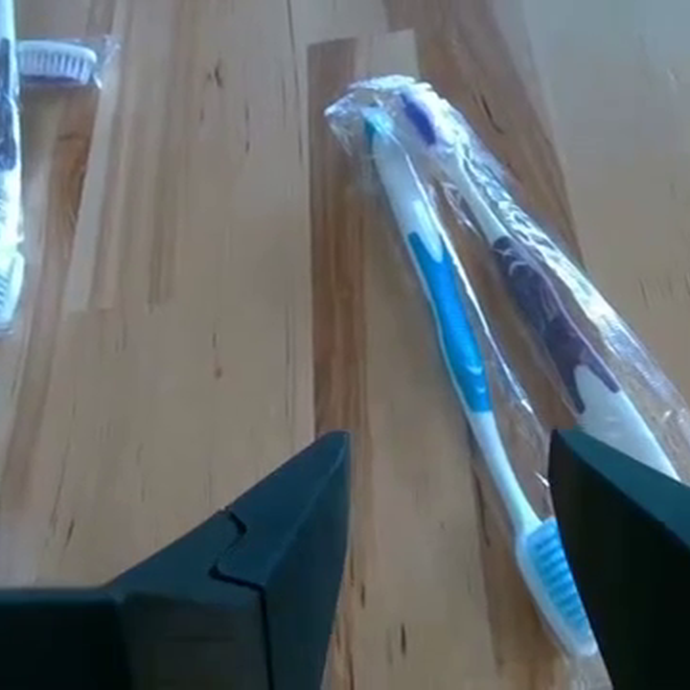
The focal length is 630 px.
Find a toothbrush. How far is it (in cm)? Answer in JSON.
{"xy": [535, 533], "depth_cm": 15.6}
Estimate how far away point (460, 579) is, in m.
0.163
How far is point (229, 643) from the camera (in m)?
0.051
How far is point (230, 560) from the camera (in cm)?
6.2
